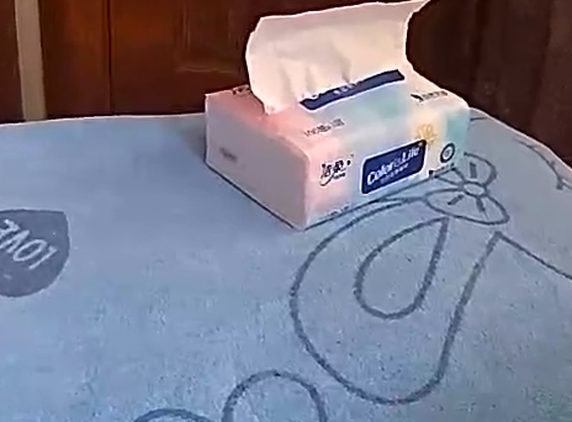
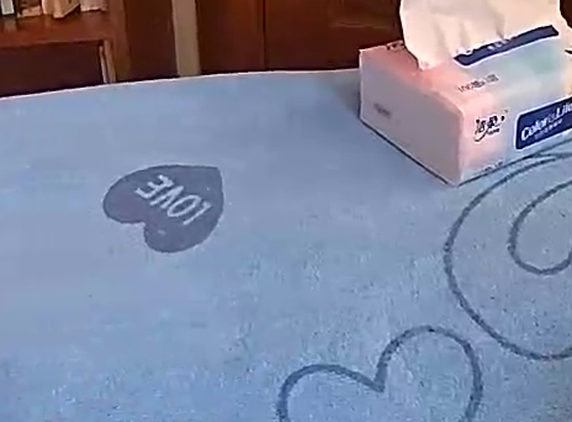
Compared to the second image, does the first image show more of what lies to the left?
No.

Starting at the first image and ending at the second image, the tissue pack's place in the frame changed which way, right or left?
Right.

